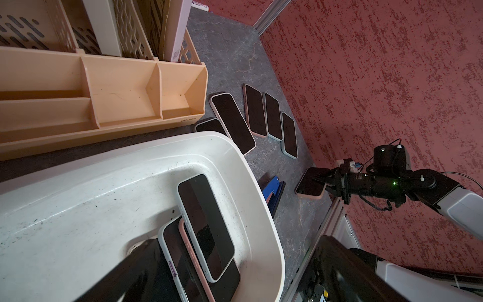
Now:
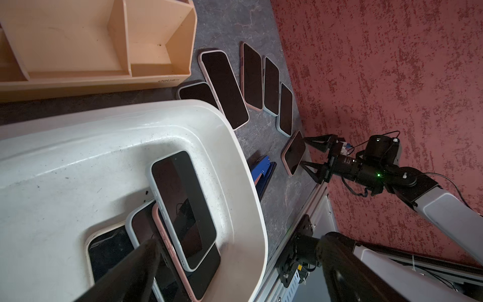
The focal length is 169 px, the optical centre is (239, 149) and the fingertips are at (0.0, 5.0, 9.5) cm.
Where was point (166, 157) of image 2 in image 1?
[188, 179]
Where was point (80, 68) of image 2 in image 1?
[129, 117]
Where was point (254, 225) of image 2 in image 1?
[268, 238]
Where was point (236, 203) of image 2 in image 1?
[250, 219]
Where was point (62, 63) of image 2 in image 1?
[118, 115]
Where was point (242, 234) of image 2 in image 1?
[258, 250]
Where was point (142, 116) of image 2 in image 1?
[170, 146]
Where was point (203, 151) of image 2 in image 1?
[218, 174]
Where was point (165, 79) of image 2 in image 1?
[185, 119]
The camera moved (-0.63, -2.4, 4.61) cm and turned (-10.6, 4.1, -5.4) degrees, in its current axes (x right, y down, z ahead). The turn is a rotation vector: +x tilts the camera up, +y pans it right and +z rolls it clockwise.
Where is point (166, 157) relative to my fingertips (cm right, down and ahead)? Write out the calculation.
In image 1: (188, 179)
Lens distortion: small, but non-square pixels can throw off triangulation
Estimated depth ≈ 22.8 cm
Right of the camera = (x - centre x) * depth / focal length = (166 - 239) * 22.8 / 169 = -9.8 cm
Down from the camera = (y - centre y) * depth / focal length = (157 - 149) * 22.8 / 169 = 1.1 cm
From the fingertips = (right, down, depth) - fingertips = (-9.8, 1.1, 22.8) - (0.0, 5.0, 9.5) = (-9.8, -3.9, 13.3) cm
If I closed now, would that point be between the fingertips? no
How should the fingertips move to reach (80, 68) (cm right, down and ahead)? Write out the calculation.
In image 1: (129, 117)
Lens distortion: small
Without the rotation = (129, 117) rotated by (10.6, -4.1, 5.4) degrees = (109, 68)
Disparity in x = 109 - 80 = 29 px
Pixels from centre = 109 - 239 = -130 px
Depth = (focal length * move right - pixels from centre * move ahead) / disparity = (169 * (-0.63) - (-130) * 4.61) / 29 = (-106.47 - (-599.3)) / 29 = 492.83 / 29 = 17.0 cm
Right of the camera ≈ -16.1 cm
Down from the camera ≈ -7.7 cm
From the fingertips = (right, down, depth) - fingertips = (-16.1, -7.7, 17.0) - (0.0, 5.0, 9.5) = (-16.1, -12.7, 7.5) cm
If I closed now, would that point be between the fingertips? no
